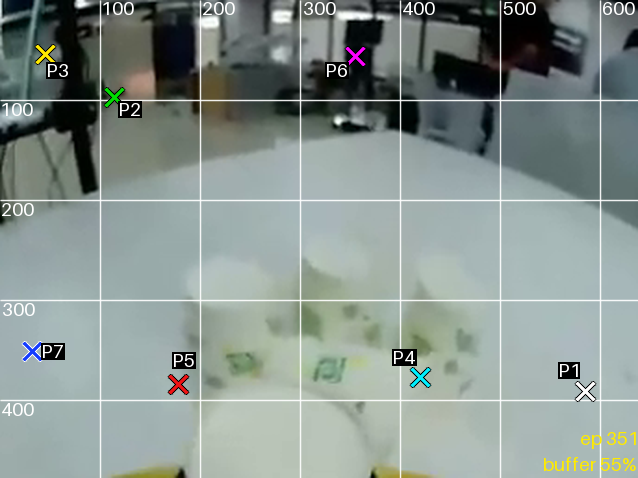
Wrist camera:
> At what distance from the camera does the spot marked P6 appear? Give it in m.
4.48
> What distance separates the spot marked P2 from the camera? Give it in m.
4.84
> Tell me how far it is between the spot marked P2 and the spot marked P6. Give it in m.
3.33
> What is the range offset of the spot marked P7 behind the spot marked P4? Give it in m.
0.06
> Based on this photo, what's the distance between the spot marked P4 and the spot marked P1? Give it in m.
0.20
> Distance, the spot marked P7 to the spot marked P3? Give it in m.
5.63
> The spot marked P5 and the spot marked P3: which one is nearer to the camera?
spot marked P5
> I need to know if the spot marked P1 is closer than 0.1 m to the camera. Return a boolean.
false
